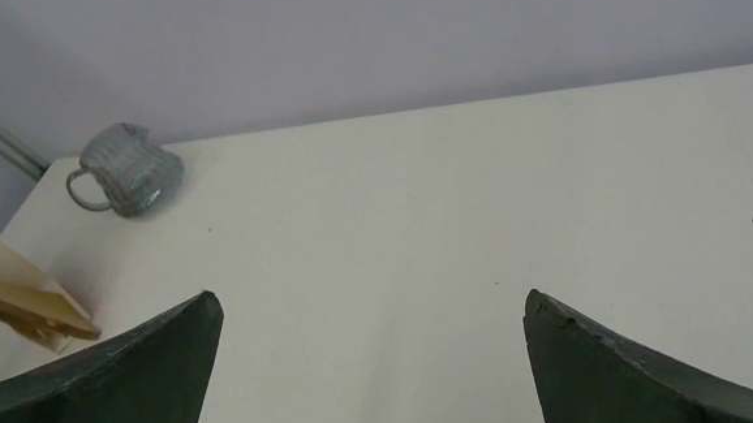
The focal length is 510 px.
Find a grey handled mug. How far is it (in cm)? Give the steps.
Position in the image: (138, 175)
Endpoints: (86, 144), (154, 203)
Apparent size = √((154 − 86)² + (203 − 144)²) = 90 px
Real size ≈ 10.6 cm
Distance = focal length × real size ÷ apparent size = 510 × 10.6 ÷ 90 = 60.1 cm
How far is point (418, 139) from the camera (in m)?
0.559
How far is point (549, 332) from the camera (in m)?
0.129
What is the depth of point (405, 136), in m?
0.571
